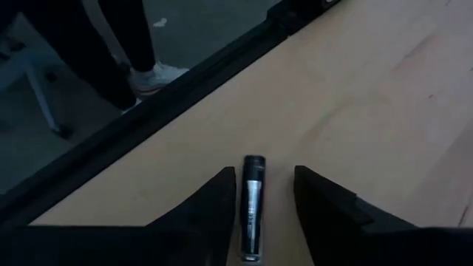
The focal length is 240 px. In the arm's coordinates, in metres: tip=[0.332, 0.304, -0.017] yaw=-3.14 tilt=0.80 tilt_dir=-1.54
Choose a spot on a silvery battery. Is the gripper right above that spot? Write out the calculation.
Silvery battery: pixel (252, 203)
Going straight down, the gripper lands at: (261, 175)
Gap right in the picture ≈ -0.005 m
Gap up in the picture ≈ -0.015 m
Picture right, in the arm's axes = (cos(yaw), sin(yaw)) = (cos(-3.14), sin(-3.14)) = (-1.000, -0.002)
Picture up, in the arm's axes = (-sin(yaw), cos(yaw)) = (0.002, -1.000)
Move = gap right * picture right + gap up * picture up = -0.005 * (-1.000, -0.002) + (-0.015) * (0.002, -1.000) = (0.005, 0.015) m
New position = tip + move = (0.332, 0.304) + (0.005, 0.015) = (0.337, 0.319) m
Distance to move = sqrt(0.005^2 + 0.015^2) = 0.016 m
Lined up (within 0.02 m)? 0.016 < 0.02, so yes
